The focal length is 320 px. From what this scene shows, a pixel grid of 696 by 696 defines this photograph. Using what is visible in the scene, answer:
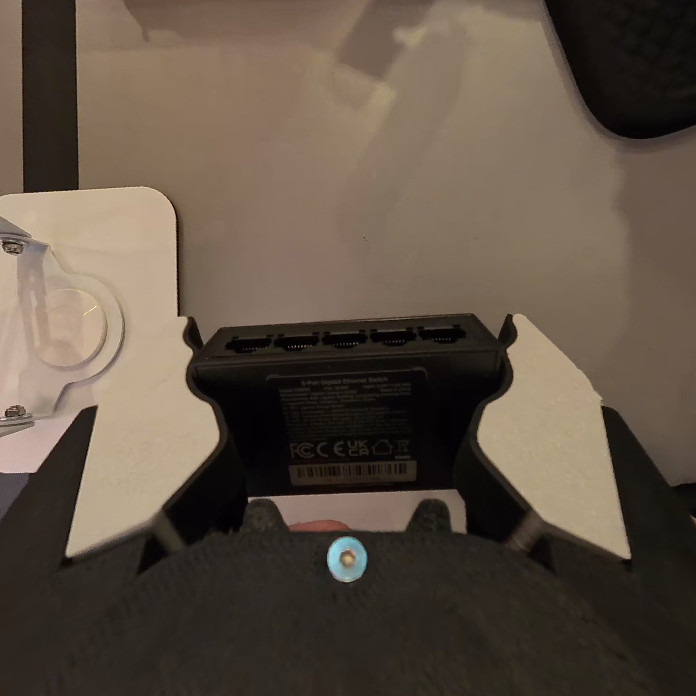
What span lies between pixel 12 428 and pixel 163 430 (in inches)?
9.94

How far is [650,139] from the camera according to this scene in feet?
0.806

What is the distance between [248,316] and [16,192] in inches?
8.87

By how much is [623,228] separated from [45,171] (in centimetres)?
47.2

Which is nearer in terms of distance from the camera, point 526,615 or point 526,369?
point 526,615

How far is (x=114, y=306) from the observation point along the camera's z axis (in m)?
0.257

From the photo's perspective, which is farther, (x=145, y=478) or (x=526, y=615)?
(x=145, y=478)

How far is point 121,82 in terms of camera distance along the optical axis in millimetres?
263

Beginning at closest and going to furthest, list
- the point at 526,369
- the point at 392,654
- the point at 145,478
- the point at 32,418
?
the point at 392,654 < the point at 145,478 < the point at 526,369 < the point at 32,418

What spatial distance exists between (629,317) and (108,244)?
0.416 m

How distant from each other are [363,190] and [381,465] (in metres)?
0.225

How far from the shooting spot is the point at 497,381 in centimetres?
8.9

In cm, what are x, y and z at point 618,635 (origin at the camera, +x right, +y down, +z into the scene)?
(3.7, 3.9, 4.6)

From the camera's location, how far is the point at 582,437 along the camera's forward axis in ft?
0.240

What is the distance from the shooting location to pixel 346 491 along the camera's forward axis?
106mm

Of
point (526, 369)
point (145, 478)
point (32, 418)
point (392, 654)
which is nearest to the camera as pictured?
point (392, 654)

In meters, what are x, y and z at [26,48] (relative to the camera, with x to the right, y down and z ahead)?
(-0.274, -0.256, 0.266)

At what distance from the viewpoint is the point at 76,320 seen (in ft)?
0.837

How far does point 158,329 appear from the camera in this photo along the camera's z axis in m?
0.260

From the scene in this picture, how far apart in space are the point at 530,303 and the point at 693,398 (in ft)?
0.458

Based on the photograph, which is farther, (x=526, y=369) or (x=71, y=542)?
(x=526, y=369)

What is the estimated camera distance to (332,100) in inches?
10.09

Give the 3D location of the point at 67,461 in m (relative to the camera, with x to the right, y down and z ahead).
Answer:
(-0.058, 0.023, 0.069)
